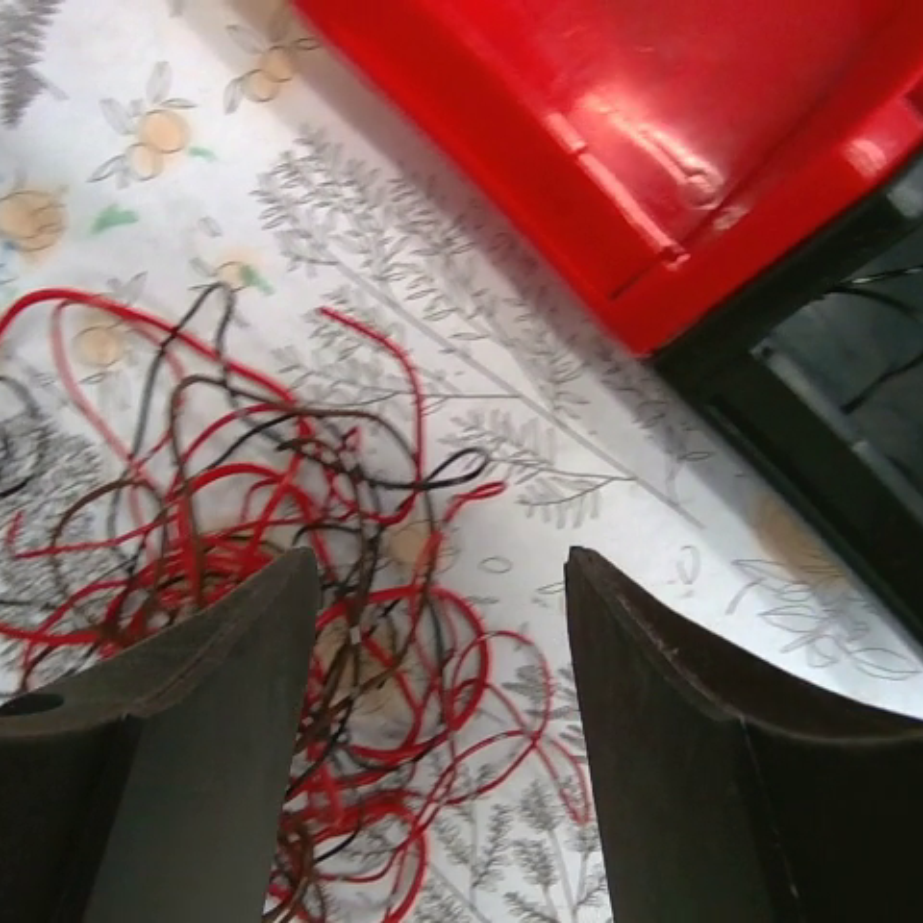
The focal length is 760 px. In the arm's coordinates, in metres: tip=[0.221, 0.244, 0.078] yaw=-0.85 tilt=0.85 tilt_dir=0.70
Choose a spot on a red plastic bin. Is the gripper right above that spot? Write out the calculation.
Red plastic bin: at (666, 143)
Spot straight below the gripper: (439, 532)
Gap right in the picture ≈ 0.063 m
Gap up in the picture ≈ 0.106 m
Picture right, in the arm's axes = (cos(yaw), sin(yaw)) = (cos(-0.85), sin(-0.85)) = (0.660, -0.751)
Picture up, in the arm's axes = (-sin(yaw), cos(yaw)) = (0.751, 0.660)
Move = gap right × picture right + gap up × picture up = 0.063 × (0.660, -0.751) + 0.106 × (0.751, 0.660) = (0.121, 0.023) m
Goal = tip + move = (0.221, 0.244) + (0.121, 0.023) = (0.342, 0.267) m
Distance to move = √(0.121² + 0.023²) = 0.123 m
Lined up (within 0.02 m)? 0.123 ≥ 0.02, so no
